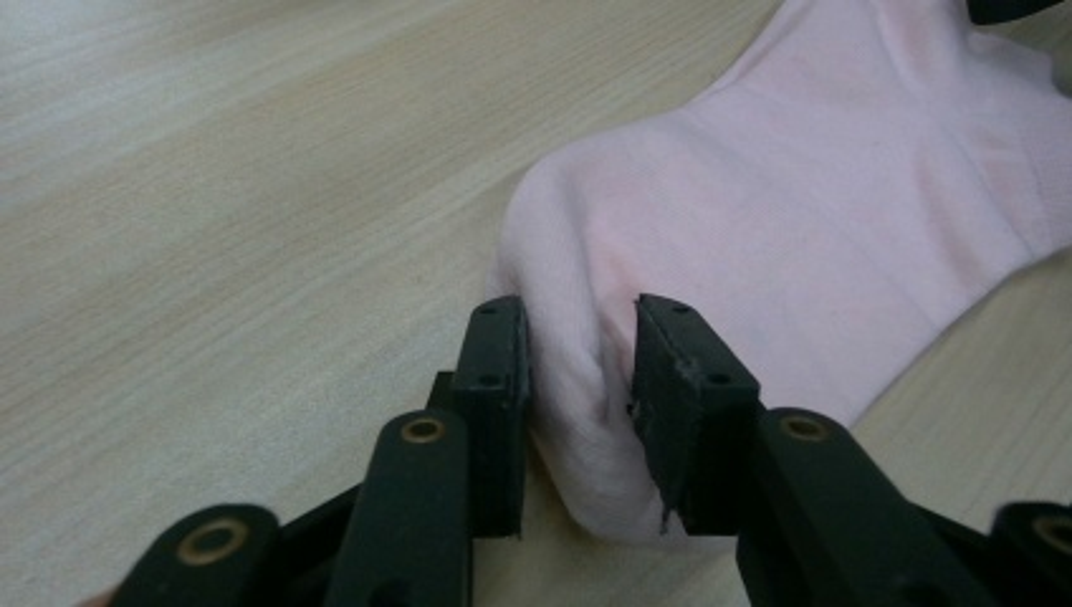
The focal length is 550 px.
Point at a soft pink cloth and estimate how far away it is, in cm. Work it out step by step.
Pixel: (825, 206)
Edges: (686, 108), (880, 389)
Size in pixels = sqrt((880 - 686)^2 + (389 - 108)^2) = 341 px
Physical size: about 8.2 cm
Distance = focal length * physical size / size in pixels = 550 * 8.2 / 341 = 13.2 cm
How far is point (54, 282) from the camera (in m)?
0.106
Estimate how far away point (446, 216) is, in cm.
12.5
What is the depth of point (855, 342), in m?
0.112
